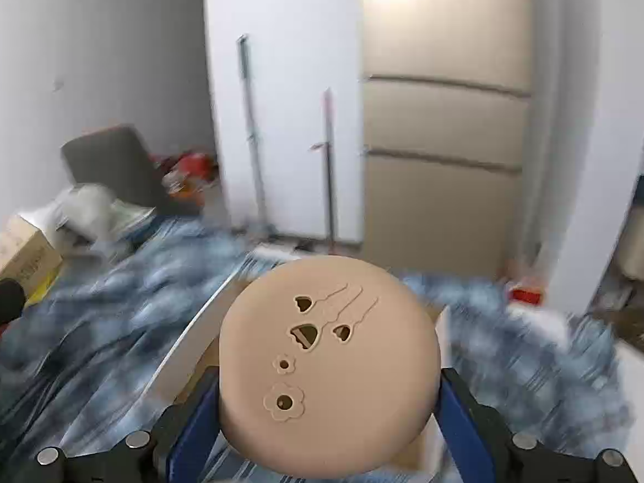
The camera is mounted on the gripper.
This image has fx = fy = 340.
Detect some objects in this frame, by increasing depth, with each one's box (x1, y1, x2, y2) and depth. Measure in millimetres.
1. gray chair: [61, 126, 199, 216]; 883 mm
2. red plastic package: [177, 151, 214, 182]; 2740 mm

